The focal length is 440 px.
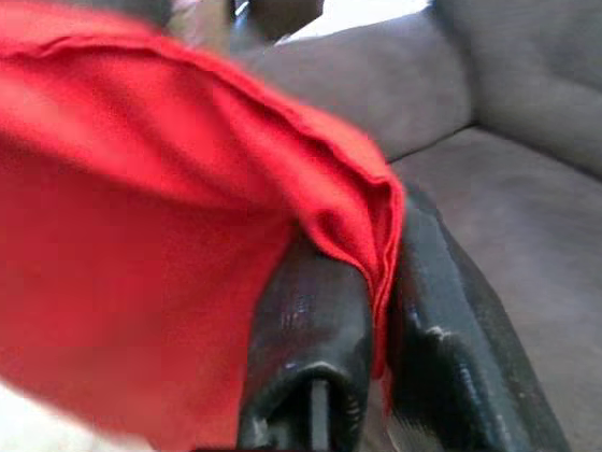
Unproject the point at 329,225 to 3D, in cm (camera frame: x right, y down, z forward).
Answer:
(0.4, 0.0, 6.2)

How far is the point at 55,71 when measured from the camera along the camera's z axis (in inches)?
2.60

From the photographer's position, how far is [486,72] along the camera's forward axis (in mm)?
763

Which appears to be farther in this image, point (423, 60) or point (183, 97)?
point (423, 60)

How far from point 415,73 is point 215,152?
731mm

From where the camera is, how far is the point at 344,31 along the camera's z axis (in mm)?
759

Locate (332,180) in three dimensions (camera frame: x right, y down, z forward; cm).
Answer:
(0.5, -0.7, 6.4)

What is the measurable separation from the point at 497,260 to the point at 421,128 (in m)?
0.289

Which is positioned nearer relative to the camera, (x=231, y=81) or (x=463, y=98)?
(x=231, y=81)

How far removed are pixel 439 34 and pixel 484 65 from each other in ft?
0.351

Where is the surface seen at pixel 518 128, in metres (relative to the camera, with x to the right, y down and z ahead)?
(0.378, -0.169, 0.747)

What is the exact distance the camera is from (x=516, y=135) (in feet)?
2.474

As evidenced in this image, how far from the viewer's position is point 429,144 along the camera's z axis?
73.7cm

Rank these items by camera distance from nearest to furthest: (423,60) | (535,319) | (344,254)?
(344,254) → (535,319) → (423,60)

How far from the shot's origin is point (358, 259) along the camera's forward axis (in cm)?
6.1

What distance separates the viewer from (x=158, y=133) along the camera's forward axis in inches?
2.76

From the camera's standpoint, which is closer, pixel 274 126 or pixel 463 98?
pixel 274 126

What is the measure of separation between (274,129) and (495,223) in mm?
560

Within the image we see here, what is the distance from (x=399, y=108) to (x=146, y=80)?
0.663 metres

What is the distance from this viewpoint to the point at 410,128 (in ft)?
2.297

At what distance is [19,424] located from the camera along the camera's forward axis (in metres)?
0.774

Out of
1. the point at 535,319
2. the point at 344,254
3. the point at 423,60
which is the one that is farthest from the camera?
the point at 423,60
